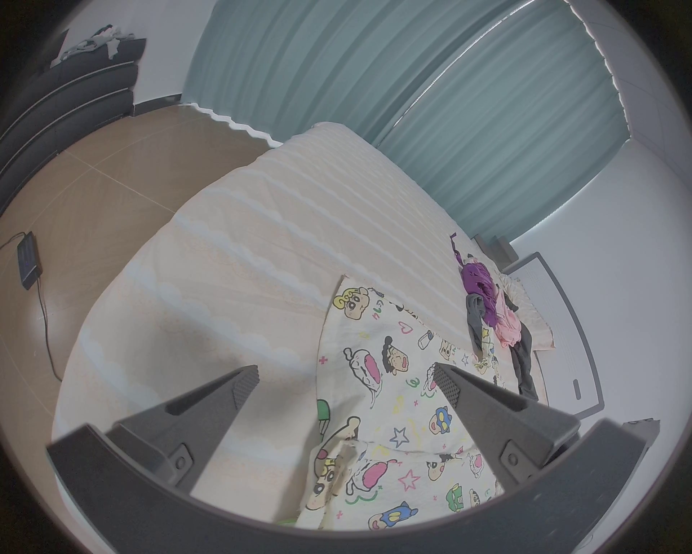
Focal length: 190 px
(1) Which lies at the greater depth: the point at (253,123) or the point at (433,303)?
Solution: I think the point at (253,123).
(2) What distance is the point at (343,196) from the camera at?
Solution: 0.371 m from the camera.
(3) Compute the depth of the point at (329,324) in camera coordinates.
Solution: It's 0.196 m away.
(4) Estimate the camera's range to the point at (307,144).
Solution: Approximately 0.434 m.
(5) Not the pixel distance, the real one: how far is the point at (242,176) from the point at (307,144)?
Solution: Straight line: 0.286 m.
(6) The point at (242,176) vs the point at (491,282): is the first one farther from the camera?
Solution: no
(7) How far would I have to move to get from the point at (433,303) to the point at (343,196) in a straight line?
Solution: Approximately 0.286 m.
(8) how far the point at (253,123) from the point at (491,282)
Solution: Best guess: 1.770 m.
